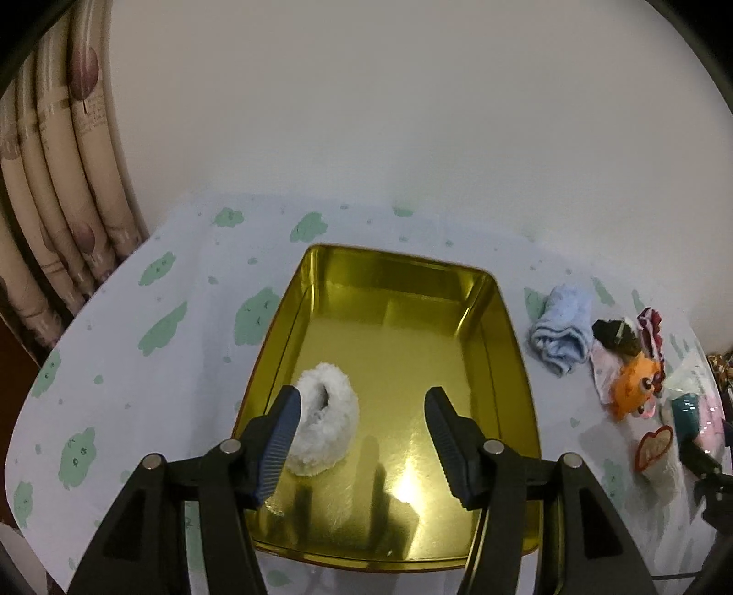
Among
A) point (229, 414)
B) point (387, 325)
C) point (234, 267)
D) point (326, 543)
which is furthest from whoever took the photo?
point (234, 267)

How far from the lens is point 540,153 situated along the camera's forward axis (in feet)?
0.960

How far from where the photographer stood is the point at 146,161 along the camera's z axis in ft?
1.291

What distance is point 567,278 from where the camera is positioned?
0.337 meters

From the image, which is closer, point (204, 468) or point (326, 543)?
point (204, 468)

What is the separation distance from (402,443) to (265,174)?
1.401ft

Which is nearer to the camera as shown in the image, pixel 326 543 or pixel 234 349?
pixel 326 543

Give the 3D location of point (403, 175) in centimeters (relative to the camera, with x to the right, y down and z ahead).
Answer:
(5.9, -19.8, 36.9)

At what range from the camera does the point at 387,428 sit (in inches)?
7.41

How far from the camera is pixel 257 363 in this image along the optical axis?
0.160 metres

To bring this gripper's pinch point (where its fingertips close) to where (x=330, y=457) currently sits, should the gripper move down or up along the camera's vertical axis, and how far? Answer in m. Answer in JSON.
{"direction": "down", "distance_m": 0.044}

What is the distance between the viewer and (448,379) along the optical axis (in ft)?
0.716

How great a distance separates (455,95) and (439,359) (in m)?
0.326

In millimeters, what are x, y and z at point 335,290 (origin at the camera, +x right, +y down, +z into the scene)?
(-26, -22, 275)

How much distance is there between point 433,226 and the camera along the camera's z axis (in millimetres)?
380

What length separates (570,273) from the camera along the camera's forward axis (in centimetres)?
34.6

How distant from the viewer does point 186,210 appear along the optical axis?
39.2 cm

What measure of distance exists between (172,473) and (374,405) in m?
0.155

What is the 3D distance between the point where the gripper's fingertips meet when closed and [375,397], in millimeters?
80

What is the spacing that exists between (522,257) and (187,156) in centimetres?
58.9

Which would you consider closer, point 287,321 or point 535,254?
point 287,321

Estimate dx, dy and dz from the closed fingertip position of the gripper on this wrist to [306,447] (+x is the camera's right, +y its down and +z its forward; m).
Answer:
(-0.028, 0.034, 0.000)

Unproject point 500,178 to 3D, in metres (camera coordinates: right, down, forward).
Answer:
(0.199, -0.195, 0.340)

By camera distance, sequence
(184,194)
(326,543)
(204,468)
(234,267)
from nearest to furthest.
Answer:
(204,468), (326,543), (234,267), (184,194)

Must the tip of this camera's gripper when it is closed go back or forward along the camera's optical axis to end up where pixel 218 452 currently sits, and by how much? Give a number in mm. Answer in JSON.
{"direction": "back", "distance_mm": 61}

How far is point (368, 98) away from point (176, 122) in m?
0.345

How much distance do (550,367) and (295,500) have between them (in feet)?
0.828
